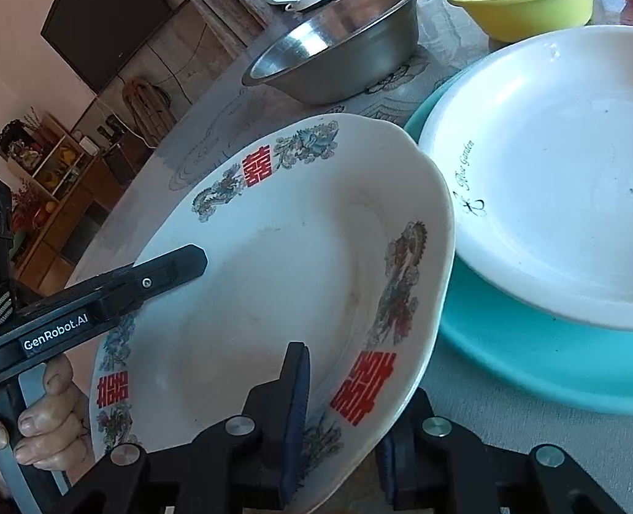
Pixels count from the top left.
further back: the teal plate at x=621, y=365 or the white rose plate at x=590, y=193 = white rose plate
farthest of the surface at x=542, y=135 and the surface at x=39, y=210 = surface at x=39, y=210
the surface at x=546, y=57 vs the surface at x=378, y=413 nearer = surface at x=378, y=413
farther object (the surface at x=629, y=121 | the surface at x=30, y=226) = surface at x=30, y=226
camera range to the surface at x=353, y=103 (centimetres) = 26.7
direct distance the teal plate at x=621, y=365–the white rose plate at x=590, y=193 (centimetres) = 6.4
